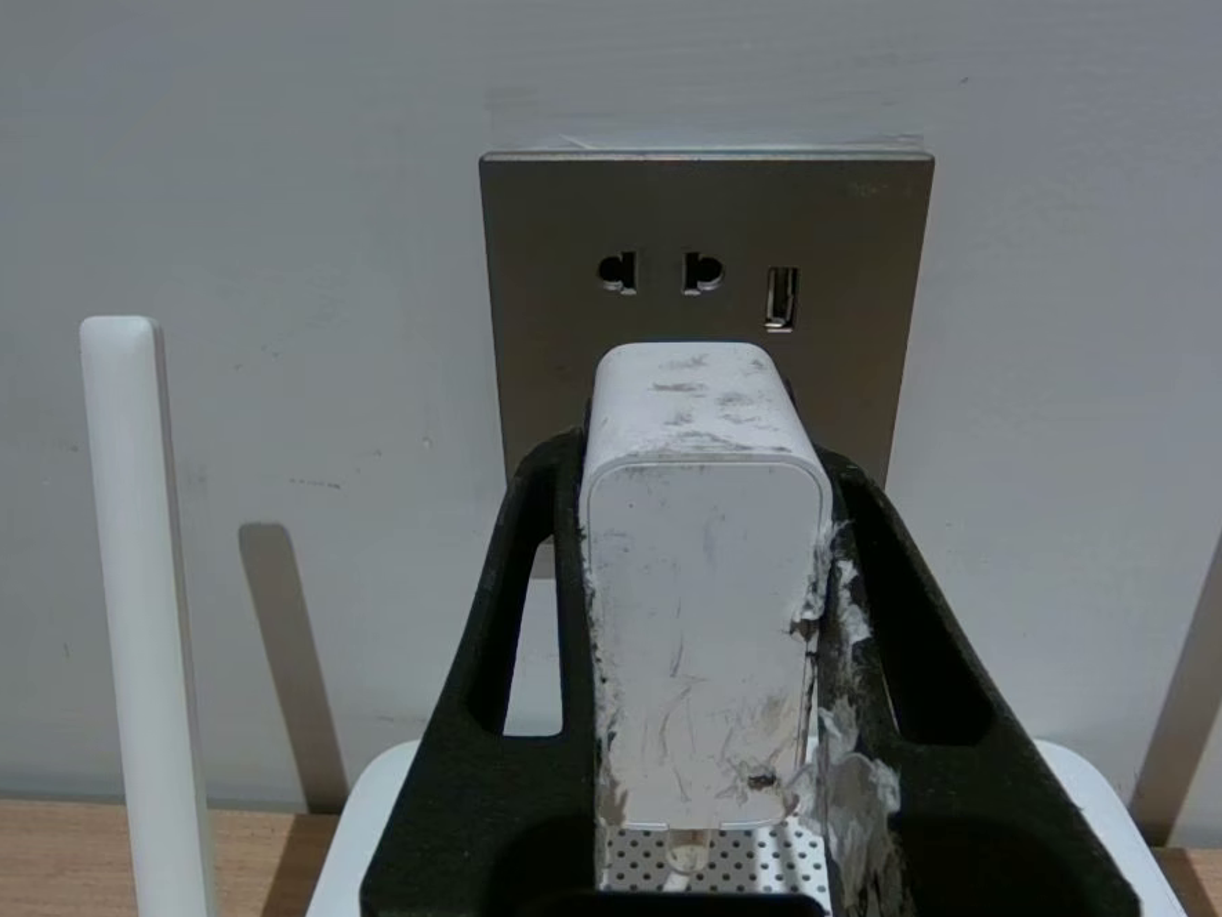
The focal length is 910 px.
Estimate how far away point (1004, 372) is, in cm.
21.4
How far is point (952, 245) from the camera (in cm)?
20.3
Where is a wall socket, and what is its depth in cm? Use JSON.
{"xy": [653, 246], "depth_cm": 19.8}
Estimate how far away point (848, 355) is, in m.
0.207
